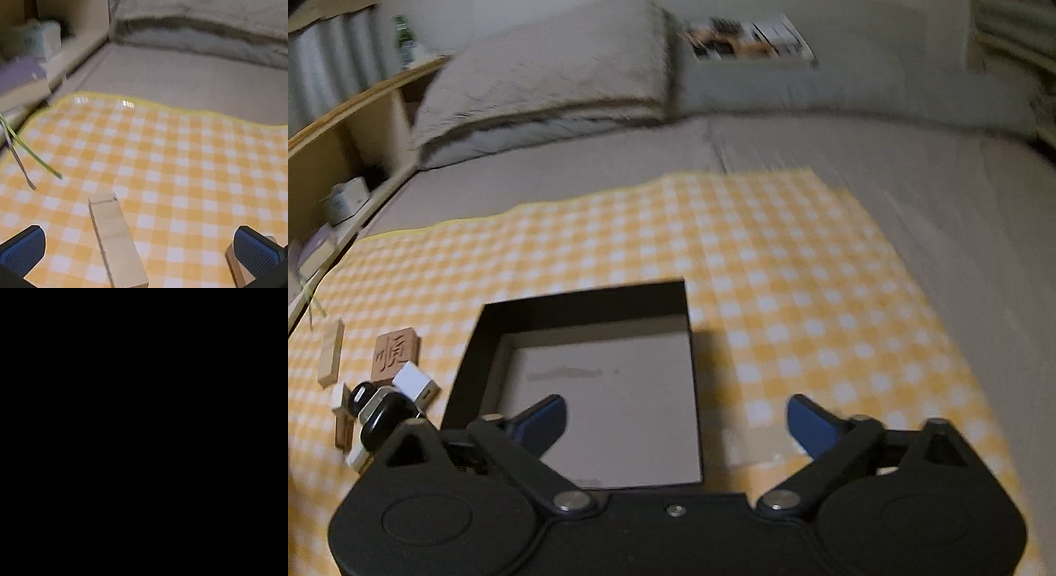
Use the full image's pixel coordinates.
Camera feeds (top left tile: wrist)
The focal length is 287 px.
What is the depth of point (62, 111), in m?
0.49
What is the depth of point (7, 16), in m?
0.69
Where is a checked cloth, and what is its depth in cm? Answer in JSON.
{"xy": [236, 172], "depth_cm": 41.4}
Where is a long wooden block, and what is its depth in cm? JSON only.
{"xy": [118, 247], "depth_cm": 28.5}
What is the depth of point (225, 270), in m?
0.29
